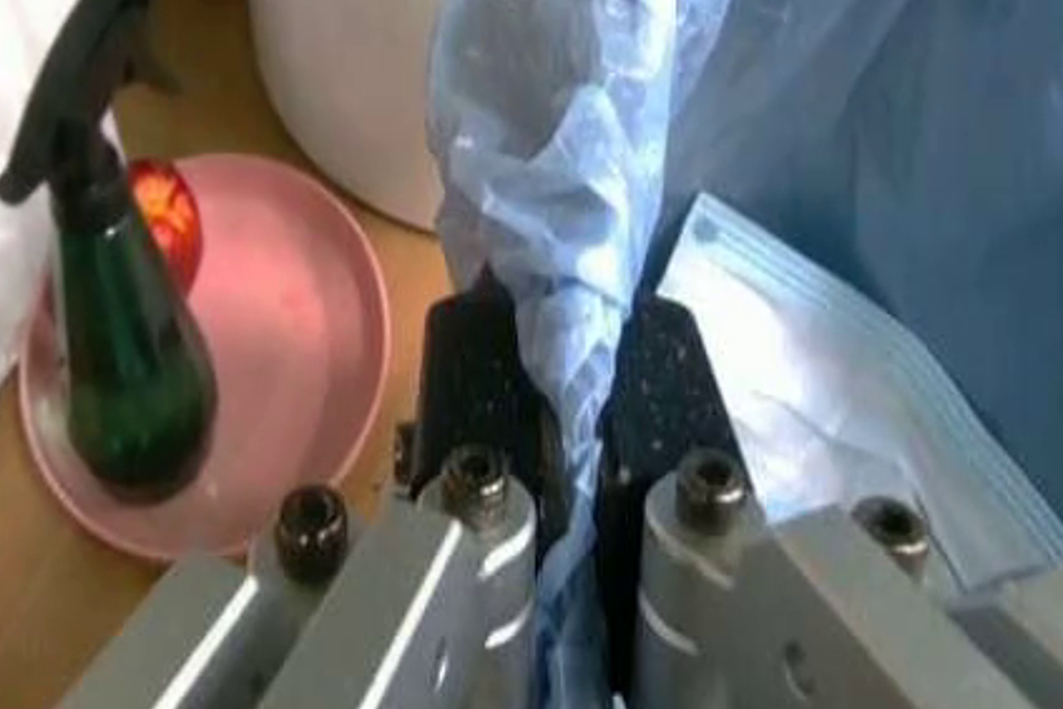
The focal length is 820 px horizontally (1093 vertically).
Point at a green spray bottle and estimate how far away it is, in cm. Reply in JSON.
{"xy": [141, 385], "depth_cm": 40.4}
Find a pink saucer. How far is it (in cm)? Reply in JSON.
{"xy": [287, 297], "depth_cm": 52.5}
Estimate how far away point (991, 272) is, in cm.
22.5
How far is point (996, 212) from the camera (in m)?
0.22
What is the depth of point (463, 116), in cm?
12.6
